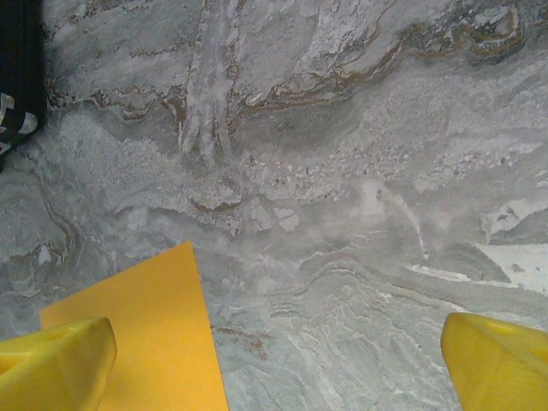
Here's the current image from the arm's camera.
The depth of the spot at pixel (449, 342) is nine centimetres.
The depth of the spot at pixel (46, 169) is thirty-two centimetres.
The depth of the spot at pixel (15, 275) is thirty-three centimetres.
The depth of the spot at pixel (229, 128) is twenty-one centimetres.
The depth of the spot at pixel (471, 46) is fourteen centimetres.
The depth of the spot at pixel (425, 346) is fourteen centimetres.
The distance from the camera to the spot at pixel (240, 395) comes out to nineteen centimetres.
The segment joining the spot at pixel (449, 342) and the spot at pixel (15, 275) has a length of thirty-nine centimetres.
